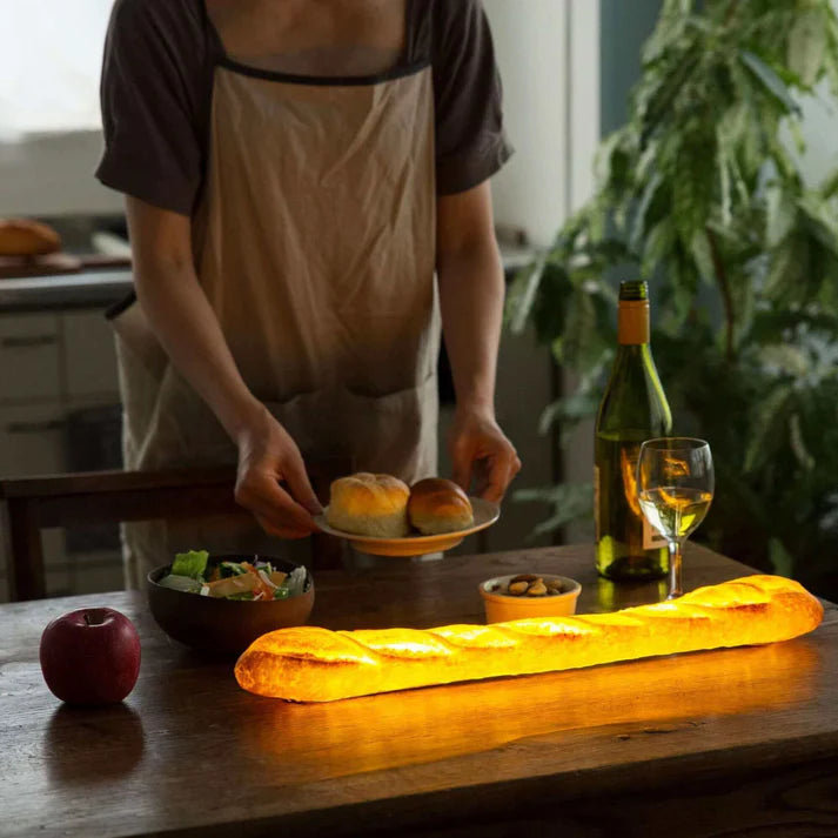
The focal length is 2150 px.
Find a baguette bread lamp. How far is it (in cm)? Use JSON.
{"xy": [522, 642], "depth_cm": 193.2}
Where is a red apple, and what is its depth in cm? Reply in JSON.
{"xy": [91, 656], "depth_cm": 188.1}
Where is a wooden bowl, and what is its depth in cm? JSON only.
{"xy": [225, 612], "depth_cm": 196.6}
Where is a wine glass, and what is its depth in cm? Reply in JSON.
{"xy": [675, 493], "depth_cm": 205.6}
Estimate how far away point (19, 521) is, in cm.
239.7
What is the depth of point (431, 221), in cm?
265.5
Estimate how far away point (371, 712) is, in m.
1.866
